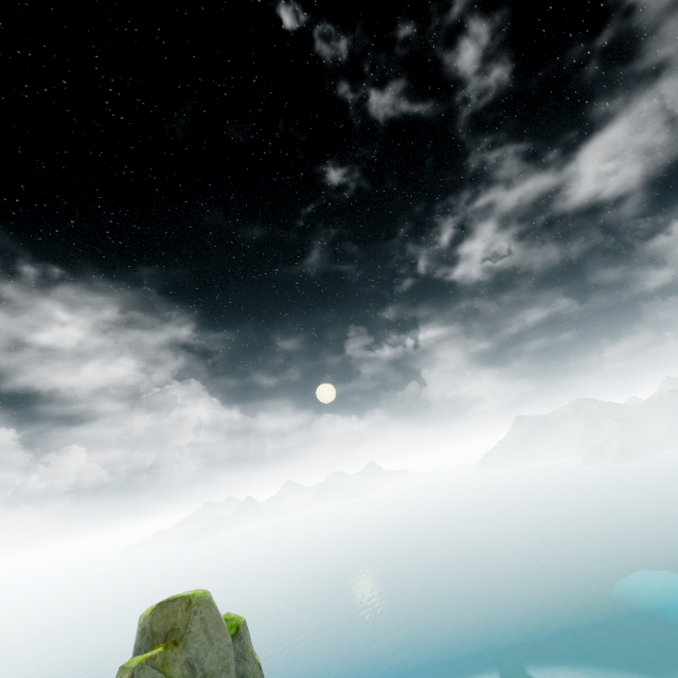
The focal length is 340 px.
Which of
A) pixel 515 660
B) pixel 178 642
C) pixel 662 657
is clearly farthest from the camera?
pixel 515 660

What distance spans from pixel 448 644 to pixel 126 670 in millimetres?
97815

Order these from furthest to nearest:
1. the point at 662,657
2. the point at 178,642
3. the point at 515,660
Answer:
the point at 515,660 > the point at 662,657 > the point at 178,642

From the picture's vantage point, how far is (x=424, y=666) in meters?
71.2

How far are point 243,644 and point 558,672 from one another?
87.8m

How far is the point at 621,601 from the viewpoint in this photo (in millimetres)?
74062

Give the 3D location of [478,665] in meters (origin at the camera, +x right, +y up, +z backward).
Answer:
(29.33, -68.81, -71.38)

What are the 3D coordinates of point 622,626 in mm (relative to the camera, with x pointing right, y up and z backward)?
(58777, -59656, -70312)

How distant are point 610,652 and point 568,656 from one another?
7.98 meters

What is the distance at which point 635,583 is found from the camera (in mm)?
74062

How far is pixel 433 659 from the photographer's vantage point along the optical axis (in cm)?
7281

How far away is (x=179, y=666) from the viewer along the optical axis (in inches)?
378

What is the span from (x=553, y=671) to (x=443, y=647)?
22.1 meters

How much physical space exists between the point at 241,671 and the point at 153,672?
3.35m

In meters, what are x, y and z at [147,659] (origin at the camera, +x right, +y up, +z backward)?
(-5.24, -8.77, -9.28)

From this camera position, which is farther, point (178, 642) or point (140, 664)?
point (178, 642)

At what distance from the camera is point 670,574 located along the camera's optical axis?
240 feet

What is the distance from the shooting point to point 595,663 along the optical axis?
63.5 meters

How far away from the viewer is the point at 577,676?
6188cm

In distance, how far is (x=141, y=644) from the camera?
33.8ft

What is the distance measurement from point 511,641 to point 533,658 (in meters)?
7.22

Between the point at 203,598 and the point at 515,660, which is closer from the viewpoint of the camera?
the point at 203,598

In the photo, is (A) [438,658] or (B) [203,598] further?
(A) [438,658]
